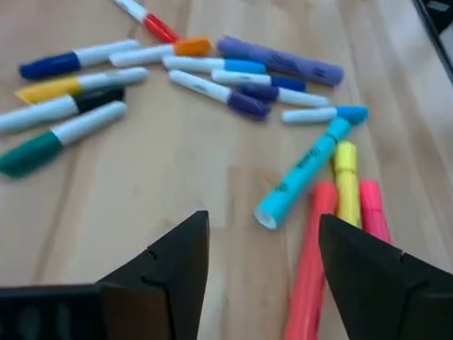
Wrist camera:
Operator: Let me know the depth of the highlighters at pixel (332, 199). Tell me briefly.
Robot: The highlighters at pixel (332, 199) sit about 8.3 in away.
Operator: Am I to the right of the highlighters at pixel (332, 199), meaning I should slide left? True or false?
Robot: false
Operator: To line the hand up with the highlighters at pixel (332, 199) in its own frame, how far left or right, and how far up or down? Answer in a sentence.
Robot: It's 2.1 in right and 1.3 in down in the gripper's frame.
